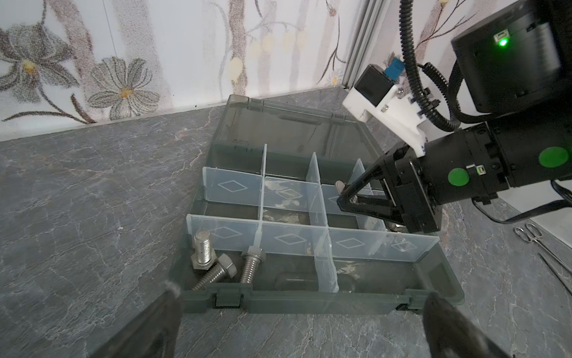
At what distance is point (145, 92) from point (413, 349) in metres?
0.513

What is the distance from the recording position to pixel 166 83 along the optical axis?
440 millimetres

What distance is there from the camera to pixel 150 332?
0.085 metres

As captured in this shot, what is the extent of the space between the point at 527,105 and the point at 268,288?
262 millimetres

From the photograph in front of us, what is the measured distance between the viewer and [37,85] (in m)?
0.344

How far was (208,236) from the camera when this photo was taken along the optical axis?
0.779 feet

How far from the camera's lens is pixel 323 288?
250mm

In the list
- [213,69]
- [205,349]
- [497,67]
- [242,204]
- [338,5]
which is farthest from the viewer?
[338,5]

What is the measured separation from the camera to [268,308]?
23.6 cm

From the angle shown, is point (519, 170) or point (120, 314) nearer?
point (519, 170)

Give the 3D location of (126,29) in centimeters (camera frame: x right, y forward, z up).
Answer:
(-23.6, 36.3, 21.0)

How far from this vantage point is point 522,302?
316 mm

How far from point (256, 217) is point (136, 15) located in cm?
33.4

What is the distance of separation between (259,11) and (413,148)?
416 millimetres

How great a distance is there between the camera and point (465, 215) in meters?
0.411

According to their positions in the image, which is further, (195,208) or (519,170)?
(195,208)

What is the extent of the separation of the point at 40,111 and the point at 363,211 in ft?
1.513

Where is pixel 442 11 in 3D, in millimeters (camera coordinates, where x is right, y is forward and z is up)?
(358, 512, 360)

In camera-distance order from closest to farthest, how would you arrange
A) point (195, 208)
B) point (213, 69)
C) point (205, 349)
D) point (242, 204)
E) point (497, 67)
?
point (497, 67), point (205, 349), point (195, 208), point (242, 204), point (213, 69)

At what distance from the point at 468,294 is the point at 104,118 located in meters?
0.592

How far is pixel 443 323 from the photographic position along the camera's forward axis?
3.11 inches

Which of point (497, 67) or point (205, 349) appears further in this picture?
point (205, 349)

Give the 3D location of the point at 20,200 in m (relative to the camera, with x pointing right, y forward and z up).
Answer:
(-0.284, 0.281, -0.020)
